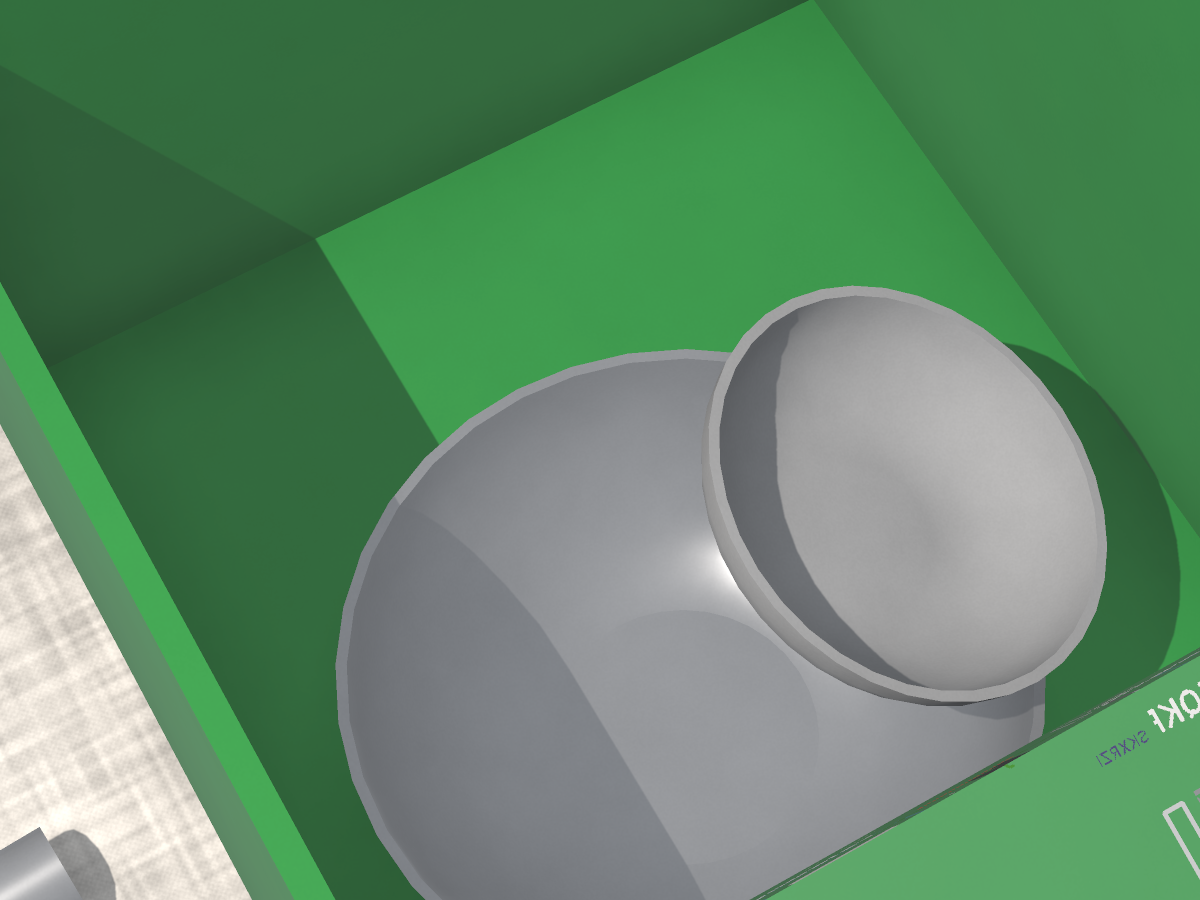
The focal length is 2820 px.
distance from camera to the surface at (1080, 14) = 74.5 cm.
camera range to the bowl located at (608, 669) = 81.2 cm.
the surface at (930, 618) distance from lens = 75.3 cm.
deeper of the surface at (1042, 594) and the surface at (45, 430) = The surface at (1042, 594).
distance from camera to the surface at (695, 309) = 86.7 cm.
the surface at (183, 76) depth estimate = 76.8 cm.
measured depth of the surface at (710, 637) = 81.7 cm.
